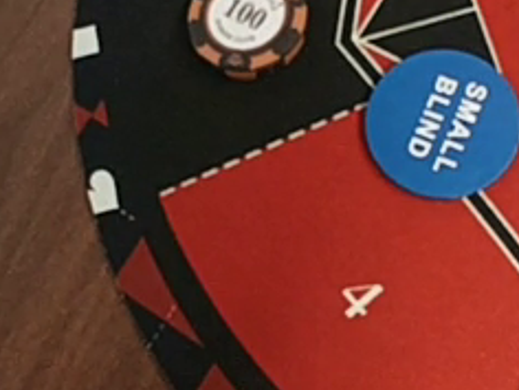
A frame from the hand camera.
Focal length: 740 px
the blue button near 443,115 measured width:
4.8 centimetres
